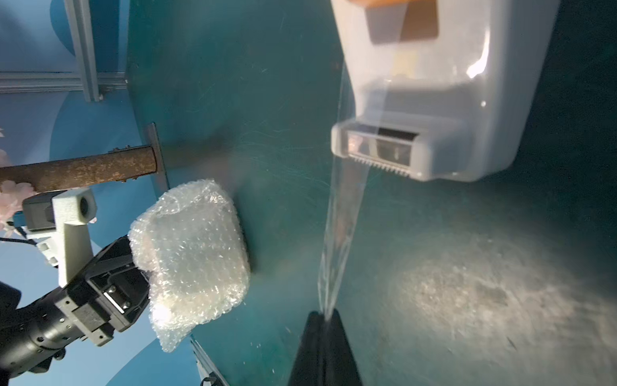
[request] Roughly how far is the point at (118, 55) from the point at (89, 207) in the actual scene? (in millimetres) Digits only.
[reply] 536
[request] For the point at (558, 183) and the point at (230, 76), whose distance to the camera is larger?
[reply] point at (230, 76)
[request] Depth order question: does the point at (499, 285) come after the point at (118, 55) going away from the camera? Return a boolean.
[reply] False
[request] Does the camera see the point at (416, 325) at a greater distance than the point at (89, 207)? Return a boolean.
[reply] False
[request] How far away does the point at (294, 123) sit from the point where this was shot? (in millimetres) Digits only.
[reply] 176
[request] Report the point-to-point distance between the point at (416, 325) and the point at (230, 76). (in millimetres) Digits only.
[reply] 220
[request] Tell me the distance between the point at (294, 123) and the point at (499, 285). (in millimetres) Digits only.
[reply] 135
